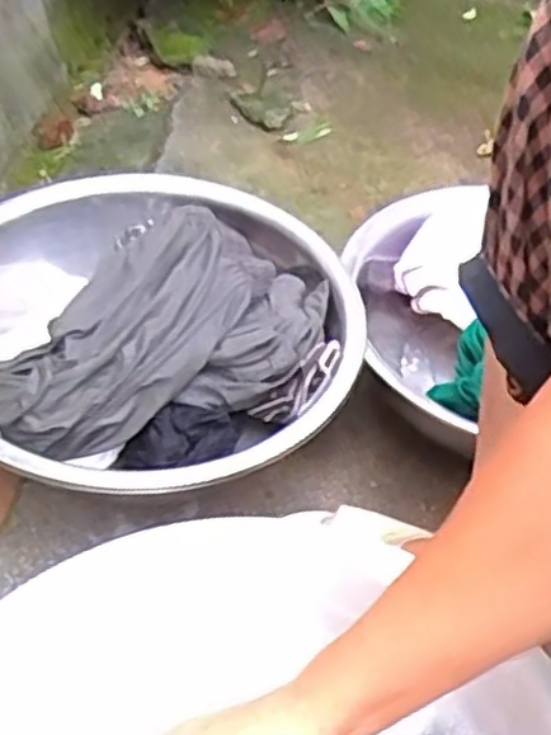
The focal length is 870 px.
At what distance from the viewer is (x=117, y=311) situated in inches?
27.95

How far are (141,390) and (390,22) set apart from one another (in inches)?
39.56

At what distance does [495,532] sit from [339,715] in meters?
0.123

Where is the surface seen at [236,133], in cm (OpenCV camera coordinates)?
(-5.0, -30.9, 120.5)

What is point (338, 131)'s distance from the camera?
1.219 metres

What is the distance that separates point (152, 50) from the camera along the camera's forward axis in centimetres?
137.8

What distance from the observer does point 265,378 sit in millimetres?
754

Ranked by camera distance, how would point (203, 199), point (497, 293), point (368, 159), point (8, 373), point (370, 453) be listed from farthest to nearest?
point (368, 159) > point (203, 199) > point (370, 453) > point (8, 373) > point (497, 293)

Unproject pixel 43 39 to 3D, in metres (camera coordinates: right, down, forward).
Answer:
(-0.301, -0.425, 1.202)

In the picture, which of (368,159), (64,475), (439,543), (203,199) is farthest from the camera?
(368,159)

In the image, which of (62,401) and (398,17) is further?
(398,17)

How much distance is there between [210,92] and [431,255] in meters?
0.519

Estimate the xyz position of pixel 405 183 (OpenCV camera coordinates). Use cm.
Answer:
(17.3, -23.9, 116.5)

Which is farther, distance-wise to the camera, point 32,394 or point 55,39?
point 55,39

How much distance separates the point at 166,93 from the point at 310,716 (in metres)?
1.072

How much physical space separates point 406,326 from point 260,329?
251 millimetres

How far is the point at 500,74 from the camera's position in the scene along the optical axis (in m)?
1.393

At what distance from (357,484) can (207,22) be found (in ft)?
2.976

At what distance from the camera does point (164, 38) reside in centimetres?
139.3

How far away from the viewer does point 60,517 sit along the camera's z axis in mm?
742

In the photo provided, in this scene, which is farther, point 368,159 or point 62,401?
point 368,159

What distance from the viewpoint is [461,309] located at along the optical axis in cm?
87.6

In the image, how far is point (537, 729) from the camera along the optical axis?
0.468m
